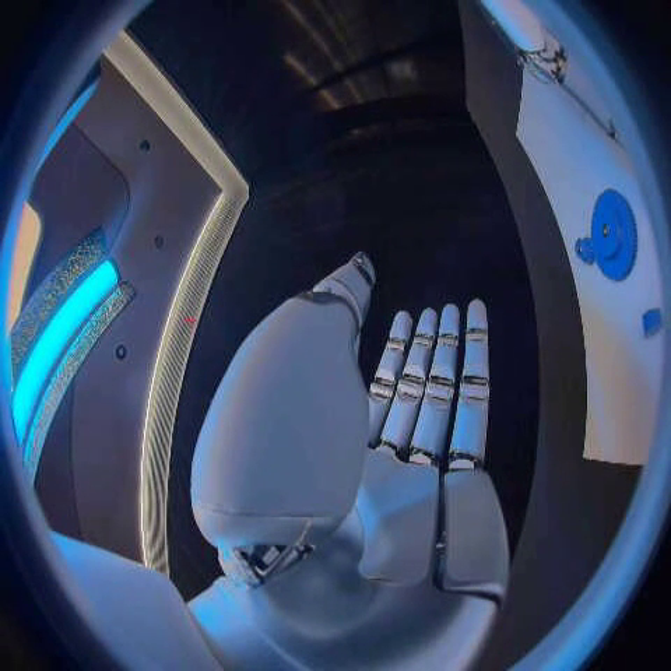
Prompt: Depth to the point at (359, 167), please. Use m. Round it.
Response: The point at (359, 167) sits about 0.88 metres away.

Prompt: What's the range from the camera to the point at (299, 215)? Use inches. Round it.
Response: Estimated at 39 inches.

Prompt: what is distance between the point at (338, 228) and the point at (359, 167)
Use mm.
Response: I'd say 372 millimetres.

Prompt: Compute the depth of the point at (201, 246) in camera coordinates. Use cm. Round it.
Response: 117 centimetres or so.

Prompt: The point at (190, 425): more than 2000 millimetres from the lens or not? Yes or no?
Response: no

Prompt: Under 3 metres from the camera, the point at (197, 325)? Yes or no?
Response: yes

